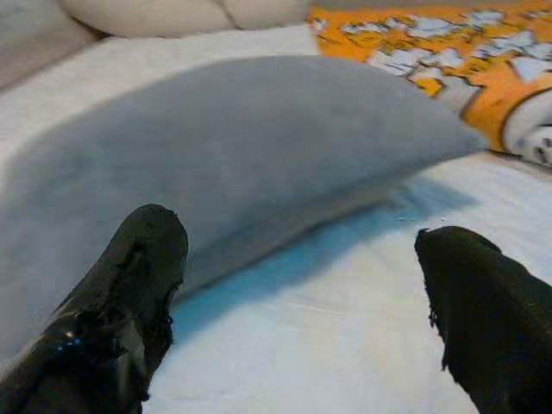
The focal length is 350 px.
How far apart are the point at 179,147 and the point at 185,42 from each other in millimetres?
899

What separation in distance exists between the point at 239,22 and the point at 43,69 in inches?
21.95

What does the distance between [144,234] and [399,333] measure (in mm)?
249

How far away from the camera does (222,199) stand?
9.02 inches

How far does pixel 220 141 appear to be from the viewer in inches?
9.37

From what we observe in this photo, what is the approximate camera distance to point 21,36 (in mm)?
866

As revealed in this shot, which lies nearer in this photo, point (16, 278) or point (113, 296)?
point (113, 296)

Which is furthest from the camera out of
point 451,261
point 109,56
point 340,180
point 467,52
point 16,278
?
point 109,56

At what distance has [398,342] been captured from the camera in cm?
26.8

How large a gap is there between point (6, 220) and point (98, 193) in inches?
2.08

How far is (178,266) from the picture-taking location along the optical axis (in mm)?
93

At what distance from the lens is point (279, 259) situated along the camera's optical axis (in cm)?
32.9

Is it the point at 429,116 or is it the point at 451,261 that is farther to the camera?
the point at 429,116

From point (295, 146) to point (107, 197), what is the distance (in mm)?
128

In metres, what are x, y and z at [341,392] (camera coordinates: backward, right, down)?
(-0.248, 0.046, 0.134)

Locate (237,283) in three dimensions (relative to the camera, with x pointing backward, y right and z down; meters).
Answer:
(-0.311, -0.036, 0.070)

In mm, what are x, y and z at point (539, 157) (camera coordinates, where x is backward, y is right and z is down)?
(-402, 302, -55)

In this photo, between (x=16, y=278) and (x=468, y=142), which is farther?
(x=468, y=142)

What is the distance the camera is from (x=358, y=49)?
0.792 metres

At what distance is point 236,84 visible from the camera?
0.902 feet

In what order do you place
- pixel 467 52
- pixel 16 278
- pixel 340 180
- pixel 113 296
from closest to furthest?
pixel 113 296 < pixel 16 278 < pixel 340 180 < pixel 467 52

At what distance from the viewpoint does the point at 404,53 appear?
0.739m

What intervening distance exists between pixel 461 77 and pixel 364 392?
0.433 metres
